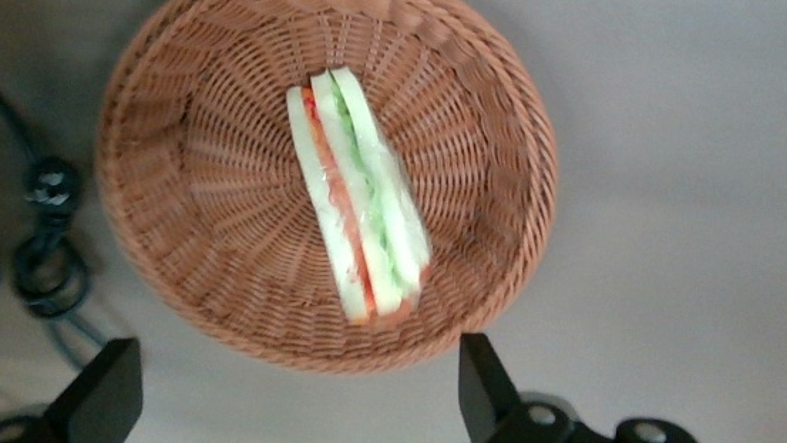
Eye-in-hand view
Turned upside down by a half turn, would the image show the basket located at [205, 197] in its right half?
Yes

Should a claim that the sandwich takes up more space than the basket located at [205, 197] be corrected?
Yes

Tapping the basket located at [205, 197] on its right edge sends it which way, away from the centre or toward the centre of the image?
Away from the centre

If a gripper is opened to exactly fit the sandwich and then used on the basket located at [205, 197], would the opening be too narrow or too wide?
Too narrow

